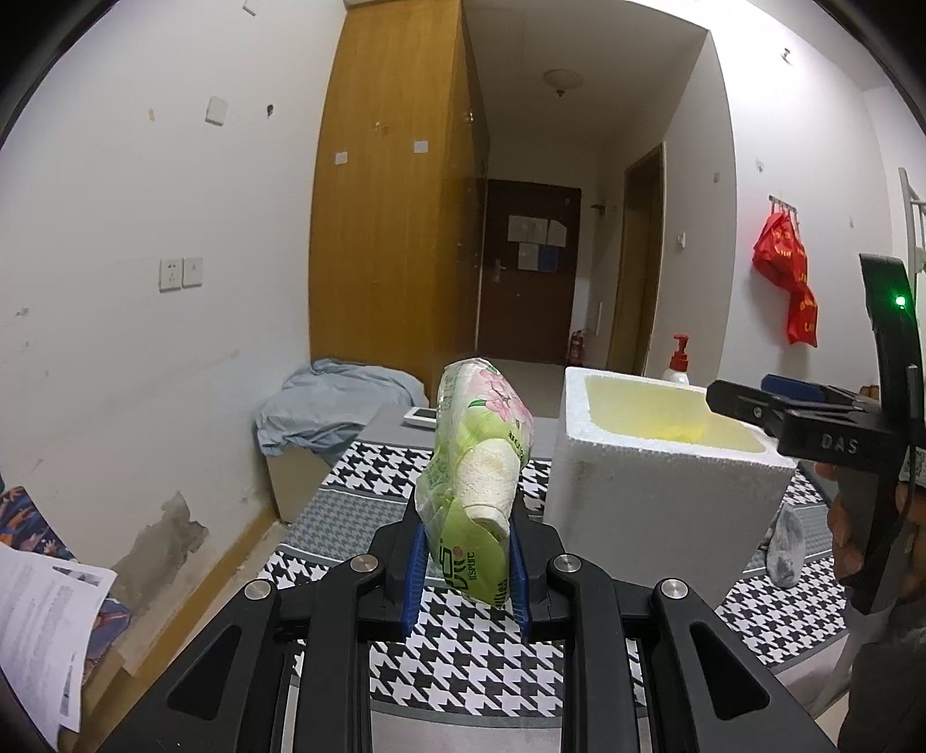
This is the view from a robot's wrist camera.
Does the yellow-green plastic-wrapped soft pack measure wider than 2.7 inches across?

No

What's the distance to the yellow-green plastic-wrapped soft pack from the camera position?

3.8 inches

Distance of the white foam box @ (664, 487) from the lens?

7.5 inches

